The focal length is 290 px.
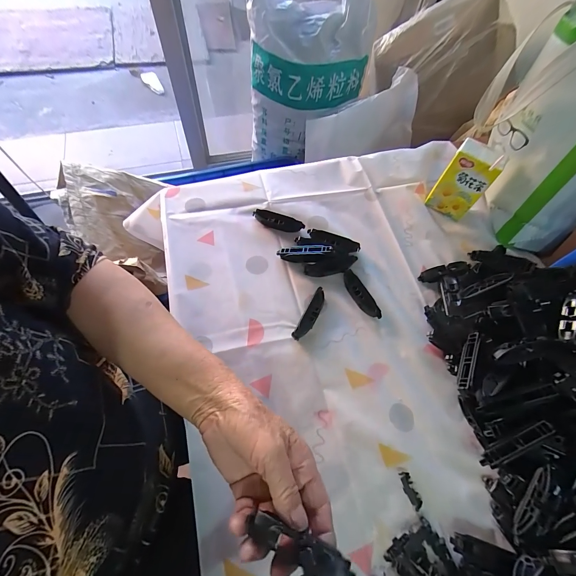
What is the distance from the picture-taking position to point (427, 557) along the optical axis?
0.28m

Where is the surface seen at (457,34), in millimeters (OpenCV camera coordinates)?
(431, -644, 748)

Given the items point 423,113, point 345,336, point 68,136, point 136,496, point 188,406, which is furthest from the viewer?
point 68,136

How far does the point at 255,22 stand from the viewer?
764 millimetres

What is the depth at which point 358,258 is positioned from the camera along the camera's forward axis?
0.44 meters

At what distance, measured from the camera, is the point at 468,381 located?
323 mm

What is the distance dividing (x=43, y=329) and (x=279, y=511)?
23.9cm

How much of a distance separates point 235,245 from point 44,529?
0.35 meters

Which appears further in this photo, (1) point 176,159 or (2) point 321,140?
(1) point 176,159

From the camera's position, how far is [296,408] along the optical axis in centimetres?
34.9

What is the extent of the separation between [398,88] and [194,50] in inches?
64.04

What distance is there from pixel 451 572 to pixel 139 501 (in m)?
0.32

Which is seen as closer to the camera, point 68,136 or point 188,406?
point 188,406

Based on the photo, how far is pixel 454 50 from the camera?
30.22 inches

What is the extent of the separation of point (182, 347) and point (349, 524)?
0.25 meters

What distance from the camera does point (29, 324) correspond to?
0.770 feet

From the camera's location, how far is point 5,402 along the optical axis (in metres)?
0.20

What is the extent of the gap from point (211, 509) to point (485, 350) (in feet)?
1.14

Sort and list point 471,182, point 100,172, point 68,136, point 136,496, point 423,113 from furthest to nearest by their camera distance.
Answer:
point 68,136 → point 423,113 → point 100,172 → point 471,182 → point 136,496

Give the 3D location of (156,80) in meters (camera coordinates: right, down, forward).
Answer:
(-0.689, -1.090, 1.545)

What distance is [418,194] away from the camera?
0.51 metres

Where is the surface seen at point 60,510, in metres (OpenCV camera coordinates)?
(-0.174, 0.171, 0.225)

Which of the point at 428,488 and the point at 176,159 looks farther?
the point at 176,159
